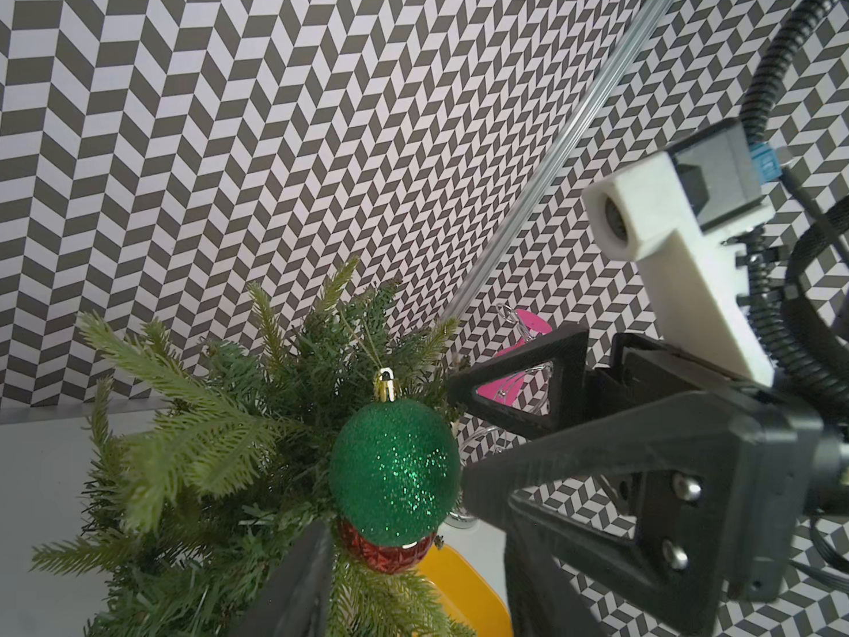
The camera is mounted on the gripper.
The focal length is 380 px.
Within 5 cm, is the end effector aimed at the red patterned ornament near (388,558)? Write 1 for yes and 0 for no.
0
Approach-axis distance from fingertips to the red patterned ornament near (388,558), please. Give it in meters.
The red patterned ornament near (388,558) lies ahead of the gripper tips, along the gripper axis, by 0.055 m.
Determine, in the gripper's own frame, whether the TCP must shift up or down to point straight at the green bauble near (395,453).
In gripper coordinates, the vertical direction toward the green bauble near (395,453) is down.
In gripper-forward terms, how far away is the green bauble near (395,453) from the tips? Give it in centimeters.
The forward offset of the green bauble near (395,453) from the gripper's fingertips along the approach axis is 5.1 cm.
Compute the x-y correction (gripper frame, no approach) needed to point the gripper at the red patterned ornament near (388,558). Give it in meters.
The sideways and vertical offset from the gripper's axis to the red patterned ornament near (388,558) is 0.004 m to the left and 0.098 m down.
